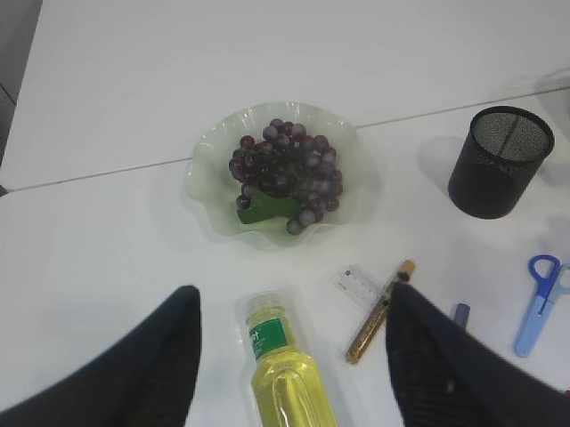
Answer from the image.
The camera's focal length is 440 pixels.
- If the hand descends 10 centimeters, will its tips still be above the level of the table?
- Yes
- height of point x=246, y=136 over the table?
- Roughly 5.4 centimeters
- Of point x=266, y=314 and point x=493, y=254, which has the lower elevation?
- Point x=493, y=254
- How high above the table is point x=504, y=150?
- Roughly 4.5 centimeters
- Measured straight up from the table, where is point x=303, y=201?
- Roughly 3.6 centimeters
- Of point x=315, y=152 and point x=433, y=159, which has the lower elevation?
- Point x=433, y=159
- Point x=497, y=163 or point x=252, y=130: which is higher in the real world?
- Point x=497, y=163
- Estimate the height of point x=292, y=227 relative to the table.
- Roughly 2.4 centimeters
